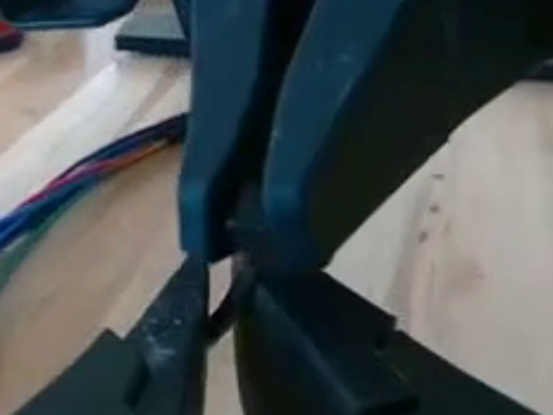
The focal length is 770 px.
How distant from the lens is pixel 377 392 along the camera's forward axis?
0.217 feet

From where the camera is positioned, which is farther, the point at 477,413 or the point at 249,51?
the point at 249,51

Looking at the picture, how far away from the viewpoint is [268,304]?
0.278ft

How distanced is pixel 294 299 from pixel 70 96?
1.061ft

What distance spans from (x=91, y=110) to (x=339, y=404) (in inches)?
12.78

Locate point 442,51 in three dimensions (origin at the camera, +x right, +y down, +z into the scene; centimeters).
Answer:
(2.1, -2.0, 10.3)

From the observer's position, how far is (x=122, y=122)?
0.358 m

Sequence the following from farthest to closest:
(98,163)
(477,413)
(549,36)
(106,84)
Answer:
(106,84)
(98,163)
(549,36)
(477,413)

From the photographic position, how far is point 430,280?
0.271 meters

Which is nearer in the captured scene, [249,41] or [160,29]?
[249,41]

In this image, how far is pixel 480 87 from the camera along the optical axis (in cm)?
11.7

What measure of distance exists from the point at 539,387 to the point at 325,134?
0.555 feet

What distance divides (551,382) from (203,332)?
182 mm

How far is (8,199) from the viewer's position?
295 mm

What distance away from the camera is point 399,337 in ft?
0.255

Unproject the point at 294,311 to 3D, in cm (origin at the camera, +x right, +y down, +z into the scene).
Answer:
(0.1, 1.0, 8.1)

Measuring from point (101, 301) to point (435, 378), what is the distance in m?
0.191

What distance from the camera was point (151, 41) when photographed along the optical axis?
435 mm

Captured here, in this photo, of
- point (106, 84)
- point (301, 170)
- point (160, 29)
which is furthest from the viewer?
point (160, 29)

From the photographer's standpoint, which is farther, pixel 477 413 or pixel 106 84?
pixel 106 84

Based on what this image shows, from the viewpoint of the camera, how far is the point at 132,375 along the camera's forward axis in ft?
0.213

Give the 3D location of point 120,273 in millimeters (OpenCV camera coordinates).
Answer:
(-53, 22, 260)

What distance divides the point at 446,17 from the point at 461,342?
0.530 ft
